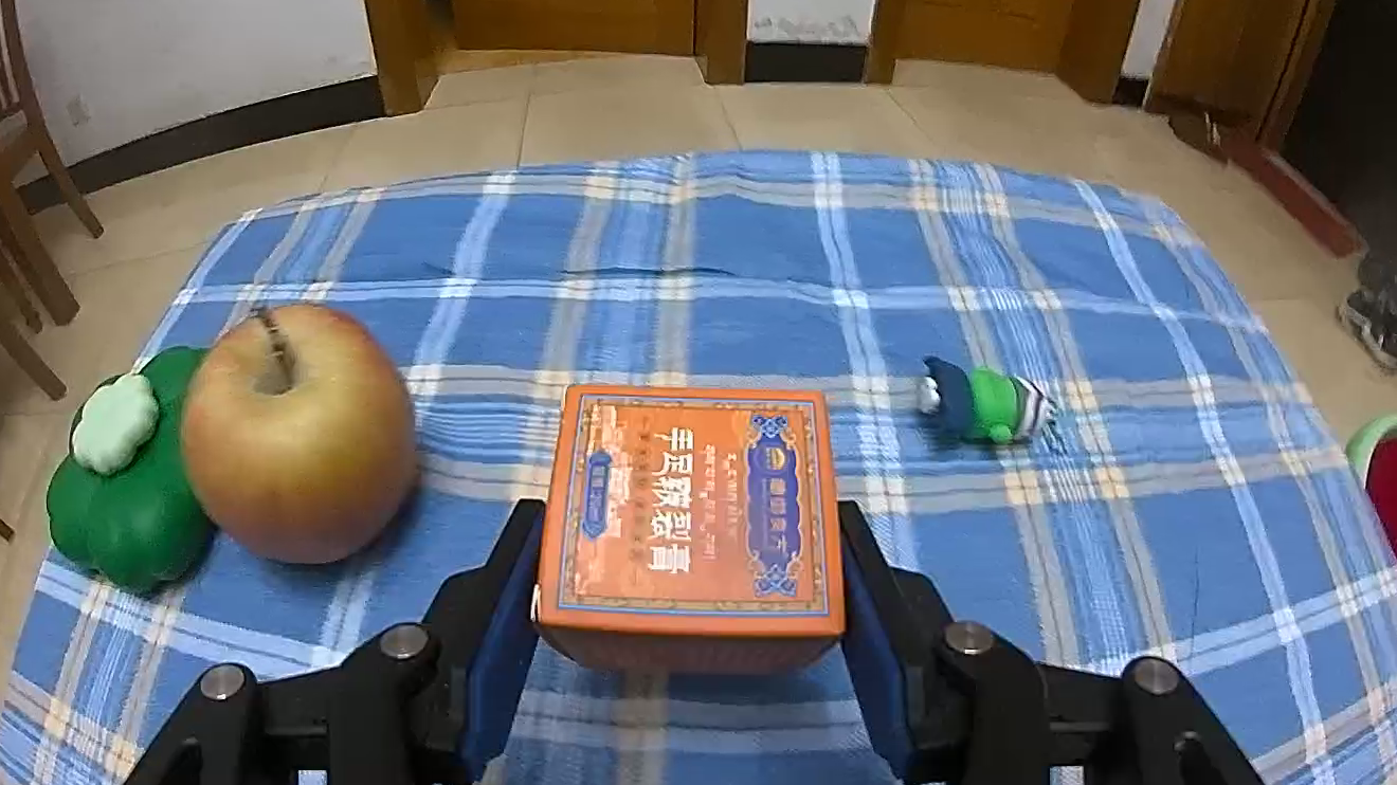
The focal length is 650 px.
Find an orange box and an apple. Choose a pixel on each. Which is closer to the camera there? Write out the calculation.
Orange box: pixel (693, 506), depth ≈ 10.0 cm
Apple: pixel (300, 419), depth ≈ 13.3 cm
Comparison: 10.0 < 13.3
Answer: orange box
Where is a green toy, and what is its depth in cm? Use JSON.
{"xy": [976, 405], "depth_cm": 18.9}
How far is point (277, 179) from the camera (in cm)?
136.8
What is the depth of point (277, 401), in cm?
13.3
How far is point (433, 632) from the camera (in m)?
0.076
